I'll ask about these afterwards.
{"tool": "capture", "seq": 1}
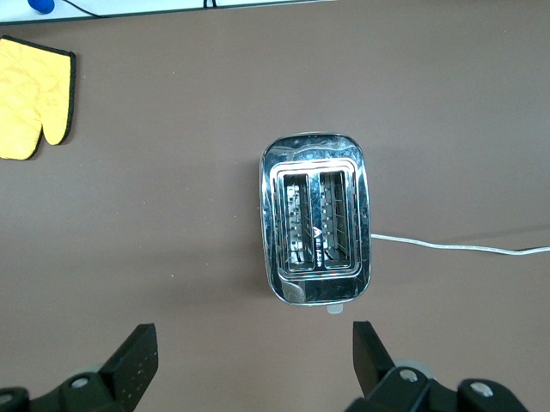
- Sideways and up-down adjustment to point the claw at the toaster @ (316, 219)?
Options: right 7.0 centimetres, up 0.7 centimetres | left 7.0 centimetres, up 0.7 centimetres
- right 7.0 centimetres, up 0.7 centimetres
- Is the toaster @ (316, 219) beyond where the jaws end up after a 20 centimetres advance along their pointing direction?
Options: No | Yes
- Yes
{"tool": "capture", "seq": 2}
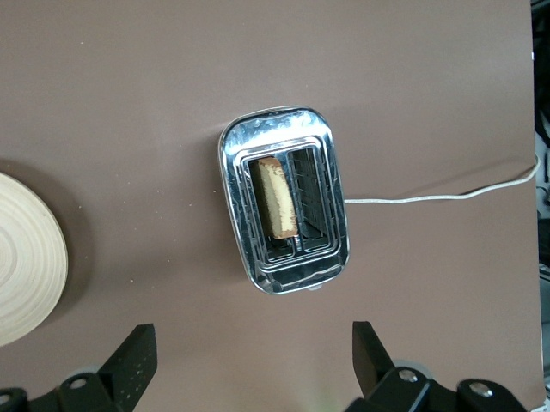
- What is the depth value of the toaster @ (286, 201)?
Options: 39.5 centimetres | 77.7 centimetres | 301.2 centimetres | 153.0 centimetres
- 39.5 centimetres
